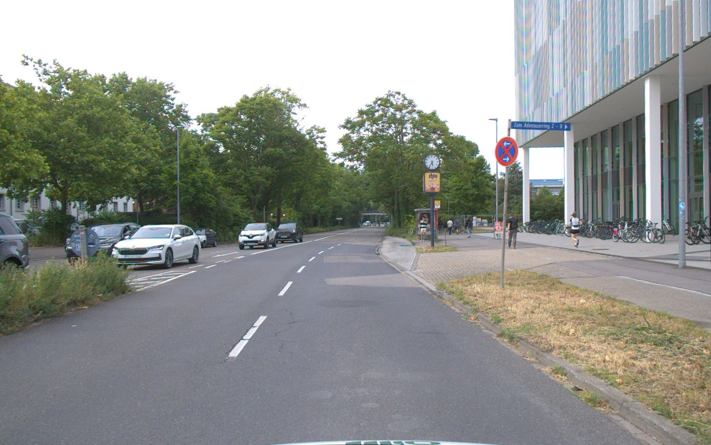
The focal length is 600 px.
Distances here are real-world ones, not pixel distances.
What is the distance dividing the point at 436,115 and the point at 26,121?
52331 millimetres

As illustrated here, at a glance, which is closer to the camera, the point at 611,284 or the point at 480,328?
the point at 480,328

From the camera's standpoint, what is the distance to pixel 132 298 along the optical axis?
12.8 m

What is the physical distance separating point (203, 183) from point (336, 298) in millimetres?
35563

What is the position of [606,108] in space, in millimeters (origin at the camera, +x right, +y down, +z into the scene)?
(15676, -6757, 38320)

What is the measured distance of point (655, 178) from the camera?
30127 millimetres

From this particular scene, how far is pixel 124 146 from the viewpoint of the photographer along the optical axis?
39.6 metres

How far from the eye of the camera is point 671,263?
18.5m

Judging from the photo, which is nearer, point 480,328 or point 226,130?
point 480,328

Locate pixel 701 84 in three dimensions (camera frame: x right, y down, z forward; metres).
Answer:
(18.25, -6.88, 32.10)

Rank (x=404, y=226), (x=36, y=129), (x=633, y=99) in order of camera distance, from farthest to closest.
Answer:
1. (x=404, y=226)
2. (x=633, y=99)
3. (x=36, y=129)

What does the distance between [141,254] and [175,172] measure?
33.0 meters

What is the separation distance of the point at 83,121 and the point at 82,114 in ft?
2.50

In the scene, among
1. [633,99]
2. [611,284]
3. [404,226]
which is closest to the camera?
[611,284]

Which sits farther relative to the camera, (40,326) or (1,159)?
(1,159)

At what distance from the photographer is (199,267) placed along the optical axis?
22620 mm

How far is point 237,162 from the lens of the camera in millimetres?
65526

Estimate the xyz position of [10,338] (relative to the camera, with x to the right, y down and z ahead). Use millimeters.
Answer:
(-4791, 1550, 8177)

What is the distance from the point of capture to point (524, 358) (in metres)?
7.08

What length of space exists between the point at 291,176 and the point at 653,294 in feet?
189

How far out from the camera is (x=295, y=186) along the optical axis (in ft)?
245

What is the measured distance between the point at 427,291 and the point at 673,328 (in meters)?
6.92

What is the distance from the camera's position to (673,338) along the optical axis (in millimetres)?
7163
